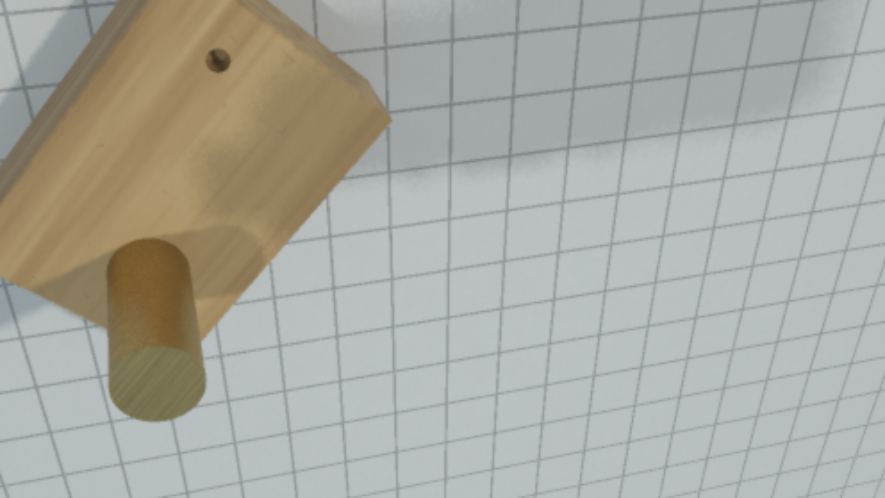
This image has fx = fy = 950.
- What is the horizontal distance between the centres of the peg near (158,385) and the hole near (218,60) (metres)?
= 0.052
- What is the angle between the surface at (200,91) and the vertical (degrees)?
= 90
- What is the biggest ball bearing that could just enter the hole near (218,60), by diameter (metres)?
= 0.005
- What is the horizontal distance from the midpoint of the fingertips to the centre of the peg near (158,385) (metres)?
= 0.028
